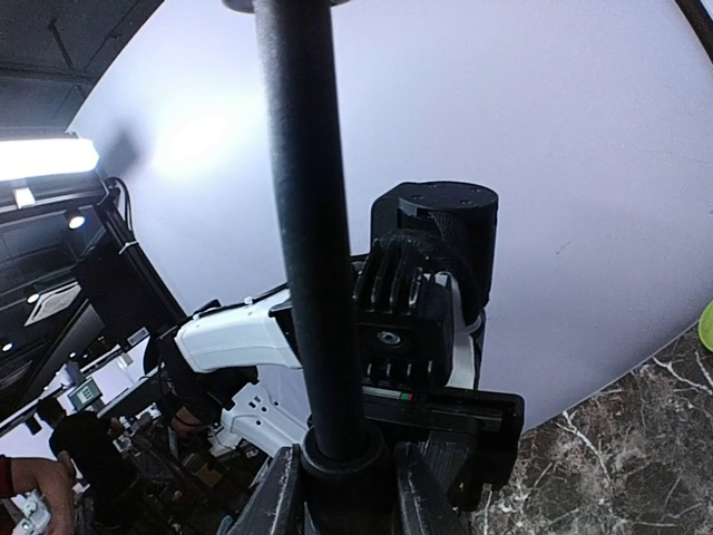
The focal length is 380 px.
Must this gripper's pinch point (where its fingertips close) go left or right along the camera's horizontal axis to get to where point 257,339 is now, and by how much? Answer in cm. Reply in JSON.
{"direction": "left", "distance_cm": 7.3}

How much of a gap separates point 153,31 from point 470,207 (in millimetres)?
663

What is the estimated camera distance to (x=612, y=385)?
45.2cm

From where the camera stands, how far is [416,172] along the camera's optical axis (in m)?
0.510

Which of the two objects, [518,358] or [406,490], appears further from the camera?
[518,358]

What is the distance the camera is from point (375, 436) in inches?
3.25

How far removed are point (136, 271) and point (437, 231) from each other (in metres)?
0.613

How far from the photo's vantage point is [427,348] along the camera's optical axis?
113 millimetres

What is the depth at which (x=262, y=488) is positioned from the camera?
7.0 cm

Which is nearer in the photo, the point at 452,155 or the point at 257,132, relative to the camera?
the point at 452,155

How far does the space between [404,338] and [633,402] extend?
19.41 inches

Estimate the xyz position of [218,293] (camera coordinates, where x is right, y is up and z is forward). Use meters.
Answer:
(-0.214, -0.042, 0.621)

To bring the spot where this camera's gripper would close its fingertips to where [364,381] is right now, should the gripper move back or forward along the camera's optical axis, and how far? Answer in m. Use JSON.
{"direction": "forward", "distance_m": 0.073}

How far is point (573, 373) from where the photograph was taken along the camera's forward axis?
51.4cm

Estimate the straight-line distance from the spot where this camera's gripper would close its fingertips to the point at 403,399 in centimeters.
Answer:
7.0

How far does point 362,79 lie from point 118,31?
256.9cm

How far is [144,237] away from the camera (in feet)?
2.081

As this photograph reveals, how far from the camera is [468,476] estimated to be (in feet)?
0.457

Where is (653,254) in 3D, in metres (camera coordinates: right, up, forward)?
(0.461, 0.021, 0.444)

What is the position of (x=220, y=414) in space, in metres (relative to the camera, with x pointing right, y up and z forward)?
(-0.145, -0.167, 0.402)

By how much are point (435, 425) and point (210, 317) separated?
27.3cm

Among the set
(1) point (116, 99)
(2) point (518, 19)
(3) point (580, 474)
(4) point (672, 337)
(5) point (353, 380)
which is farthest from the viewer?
(1) point (116, 99)

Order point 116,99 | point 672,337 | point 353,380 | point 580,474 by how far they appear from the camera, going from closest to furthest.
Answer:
1. point 353,380
2. point 580,474
3. point 672,337
4. point 116,99

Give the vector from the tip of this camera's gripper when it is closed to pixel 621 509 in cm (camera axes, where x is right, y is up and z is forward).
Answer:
(29.7, -20.8, 18.6)

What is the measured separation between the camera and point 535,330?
0.516 metres

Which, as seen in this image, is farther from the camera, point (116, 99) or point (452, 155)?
point (116, 99)

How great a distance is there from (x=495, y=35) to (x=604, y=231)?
316 millimetres
